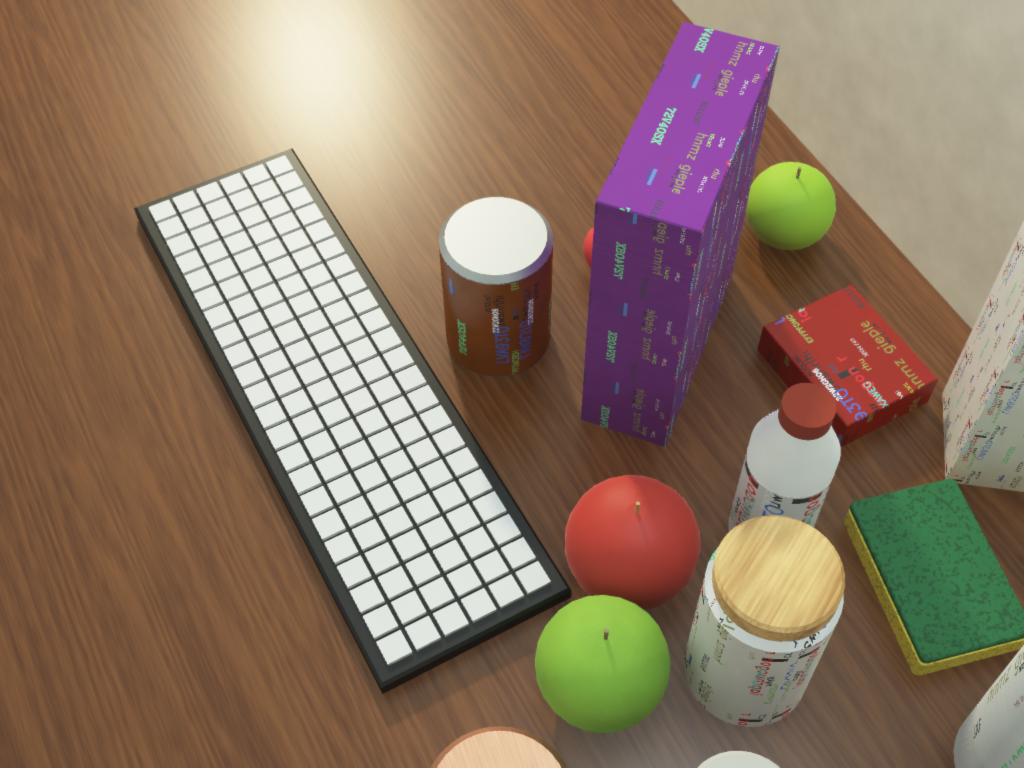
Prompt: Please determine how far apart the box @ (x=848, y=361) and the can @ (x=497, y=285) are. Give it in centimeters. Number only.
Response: 25

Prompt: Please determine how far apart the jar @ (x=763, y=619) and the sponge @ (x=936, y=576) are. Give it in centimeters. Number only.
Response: 19

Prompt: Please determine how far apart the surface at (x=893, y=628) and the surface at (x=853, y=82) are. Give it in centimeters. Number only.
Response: 86

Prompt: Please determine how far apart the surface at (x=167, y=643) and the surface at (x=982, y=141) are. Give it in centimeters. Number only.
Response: 96

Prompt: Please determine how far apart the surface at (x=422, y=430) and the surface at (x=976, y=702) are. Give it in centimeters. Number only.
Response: 38

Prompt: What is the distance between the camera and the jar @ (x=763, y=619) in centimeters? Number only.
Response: 66

